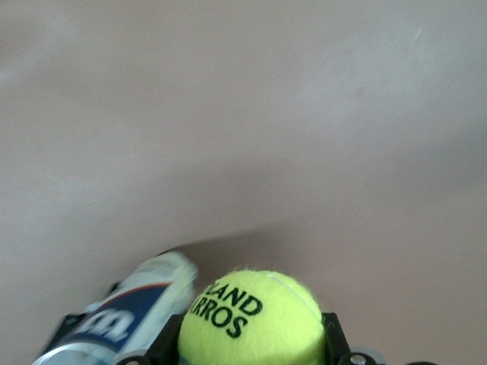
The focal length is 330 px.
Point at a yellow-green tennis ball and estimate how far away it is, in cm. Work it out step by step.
Location: (251, 338)
Edge pixels: (178, 339), (324, 339)
Apparent size = 324 - 178 = 146 px
Real size: about 5.7 cm
Distance from the camera = focal length * real size / apparent size = 330 * 5.7 / 146 = 12.9 cm
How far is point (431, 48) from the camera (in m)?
0.377
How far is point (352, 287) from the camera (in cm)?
43.8
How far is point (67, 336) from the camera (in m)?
0.239
